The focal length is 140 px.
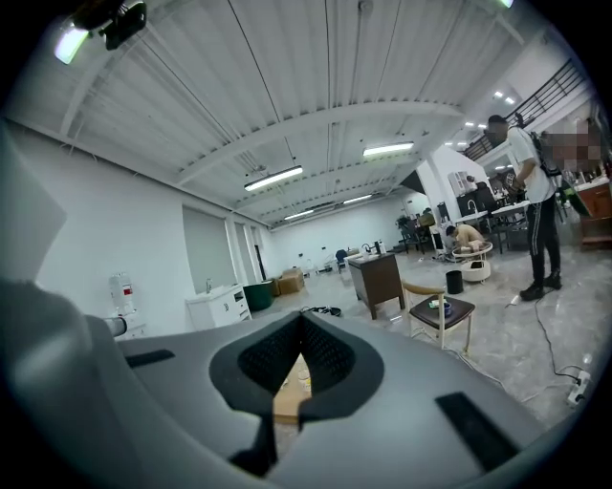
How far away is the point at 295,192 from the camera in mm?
4059

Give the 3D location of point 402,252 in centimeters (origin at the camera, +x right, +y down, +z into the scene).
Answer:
(365.5, 46.8, 479.0)

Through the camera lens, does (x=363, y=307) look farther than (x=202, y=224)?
No

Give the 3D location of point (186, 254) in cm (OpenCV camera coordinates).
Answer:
(-199.8, 24.5, 204.5)

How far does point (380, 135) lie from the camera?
2.33 meters

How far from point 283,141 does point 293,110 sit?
0.61 meters

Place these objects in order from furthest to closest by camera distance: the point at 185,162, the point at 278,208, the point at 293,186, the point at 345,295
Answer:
the point at 278,208
the point at 293,186
the point at 345,295
the point at 185,162

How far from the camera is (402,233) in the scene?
184.02 inches

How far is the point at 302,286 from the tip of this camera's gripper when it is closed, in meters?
4.66

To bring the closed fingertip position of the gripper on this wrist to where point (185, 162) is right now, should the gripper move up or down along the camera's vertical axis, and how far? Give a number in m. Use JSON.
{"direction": "up", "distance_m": 1.296}

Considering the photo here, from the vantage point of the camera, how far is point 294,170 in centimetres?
248.5

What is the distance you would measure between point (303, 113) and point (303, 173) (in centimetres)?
169.5

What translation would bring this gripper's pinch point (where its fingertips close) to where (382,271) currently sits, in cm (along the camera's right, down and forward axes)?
(95.0, 33.2, 150.4)

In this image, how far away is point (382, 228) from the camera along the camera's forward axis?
189.50 inches

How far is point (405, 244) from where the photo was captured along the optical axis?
4597mm

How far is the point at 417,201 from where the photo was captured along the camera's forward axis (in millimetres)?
4595

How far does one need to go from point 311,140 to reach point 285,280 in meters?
3.64

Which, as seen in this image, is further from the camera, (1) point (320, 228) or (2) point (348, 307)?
(1) point (320, 228)

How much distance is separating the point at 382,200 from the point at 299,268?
3.92 m

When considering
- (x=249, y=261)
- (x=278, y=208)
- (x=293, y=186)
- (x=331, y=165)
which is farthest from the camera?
(x=278, y=208)

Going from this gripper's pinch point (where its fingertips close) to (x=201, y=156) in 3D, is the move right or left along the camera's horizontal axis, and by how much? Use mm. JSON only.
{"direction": "left", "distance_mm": 1613}

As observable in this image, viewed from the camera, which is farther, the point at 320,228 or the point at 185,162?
the point at 320,228

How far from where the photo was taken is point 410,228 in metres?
4.40

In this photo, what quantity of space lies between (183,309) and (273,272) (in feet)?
10.86

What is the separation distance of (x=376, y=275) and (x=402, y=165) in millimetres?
4087

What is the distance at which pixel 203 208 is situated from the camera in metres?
2.74

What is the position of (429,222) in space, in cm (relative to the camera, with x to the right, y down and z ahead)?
(406.5, -58.9, 379.2)
